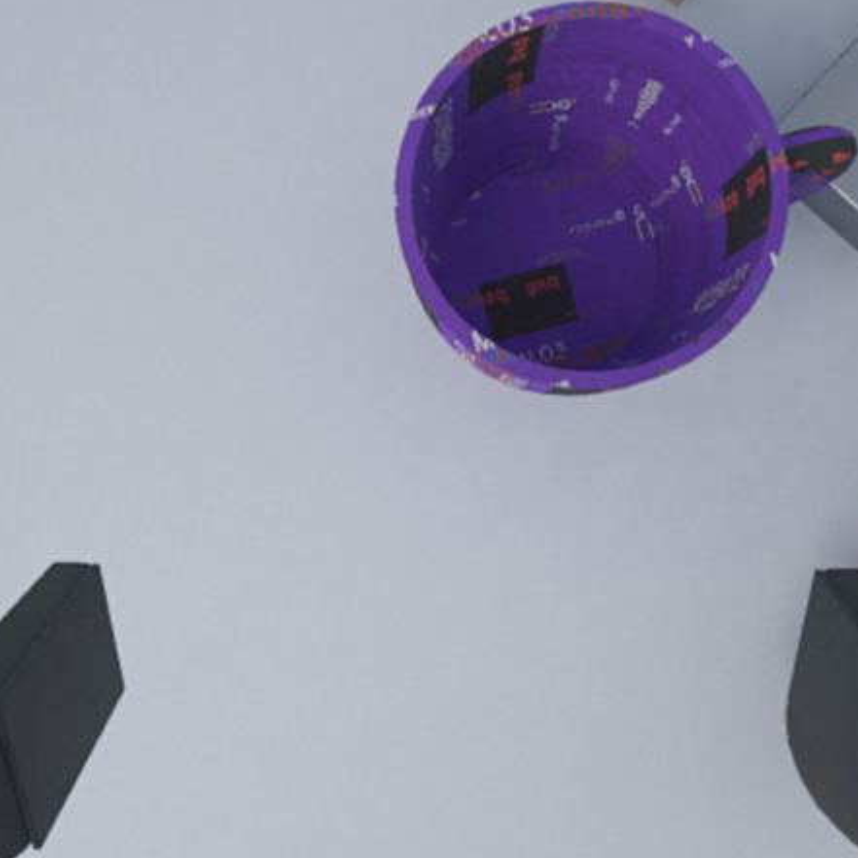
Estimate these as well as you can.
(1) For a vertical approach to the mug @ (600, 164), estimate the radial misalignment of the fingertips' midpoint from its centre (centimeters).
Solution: ~9 cm
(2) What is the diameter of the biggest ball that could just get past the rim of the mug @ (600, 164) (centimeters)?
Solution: ~8 cm
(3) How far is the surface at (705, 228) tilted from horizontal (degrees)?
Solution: ~84 deg
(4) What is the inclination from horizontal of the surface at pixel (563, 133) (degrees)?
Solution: ~79 deg
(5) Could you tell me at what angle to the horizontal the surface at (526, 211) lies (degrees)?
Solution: ~0 deg
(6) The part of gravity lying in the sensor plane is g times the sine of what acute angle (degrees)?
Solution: ~3 deg
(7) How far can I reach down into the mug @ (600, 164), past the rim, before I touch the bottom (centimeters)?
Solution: ~7 cm
